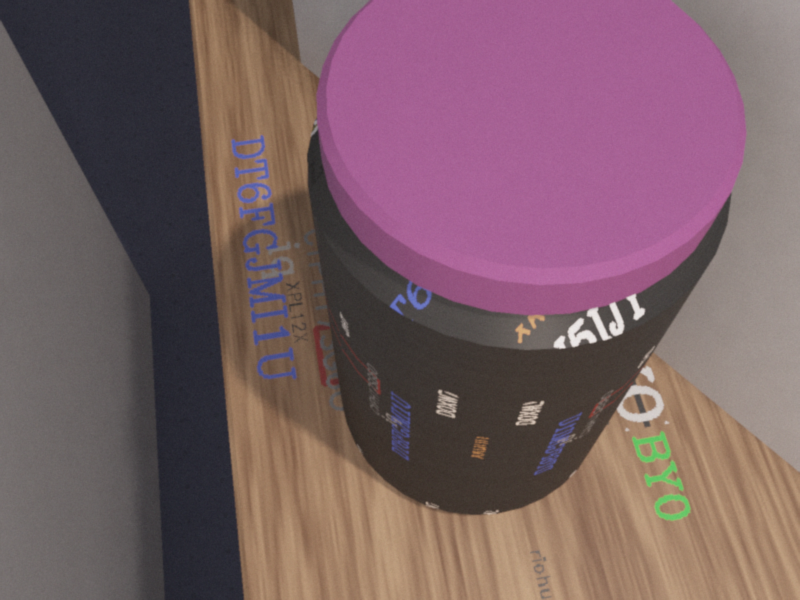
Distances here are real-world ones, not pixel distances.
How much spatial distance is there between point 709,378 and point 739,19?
13.2 centimetres

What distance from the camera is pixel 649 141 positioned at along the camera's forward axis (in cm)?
15.1

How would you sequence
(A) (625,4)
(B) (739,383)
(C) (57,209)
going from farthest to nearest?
(C) (57,209)
(B) (739,383)
(A) (625,4)

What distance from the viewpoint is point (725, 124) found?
15.3 cm

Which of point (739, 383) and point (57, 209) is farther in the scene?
point (57, 209)

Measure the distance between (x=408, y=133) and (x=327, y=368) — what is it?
0.15m

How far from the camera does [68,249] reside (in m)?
0.79

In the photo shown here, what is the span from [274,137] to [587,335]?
214 mm

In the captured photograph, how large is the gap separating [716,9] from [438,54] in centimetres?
6.8

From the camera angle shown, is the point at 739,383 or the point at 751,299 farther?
the point at 739,383

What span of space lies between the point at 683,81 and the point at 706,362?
138 mm

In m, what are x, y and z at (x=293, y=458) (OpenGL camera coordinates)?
(-0.035, -0.052, -0.275)

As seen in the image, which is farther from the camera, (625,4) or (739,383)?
(739,383)

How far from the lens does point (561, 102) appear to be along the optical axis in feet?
0.51

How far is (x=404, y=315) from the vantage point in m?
0.16

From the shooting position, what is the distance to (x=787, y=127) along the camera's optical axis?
0.622ft

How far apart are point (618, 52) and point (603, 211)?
37mm

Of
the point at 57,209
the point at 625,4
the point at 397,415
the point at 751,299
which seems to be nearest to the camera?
the point at 625,4

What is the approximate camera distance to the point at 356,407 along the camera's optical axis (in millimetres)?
233

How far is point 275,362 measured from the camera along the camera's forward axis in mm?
291

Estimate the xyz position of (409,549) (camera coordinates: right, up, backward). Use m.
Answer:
(0.003, -0.077, -0.261)

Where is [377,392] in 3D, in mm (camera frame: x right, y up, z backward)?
(-5, -22, -202)

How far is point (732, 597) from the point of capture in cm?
25.5
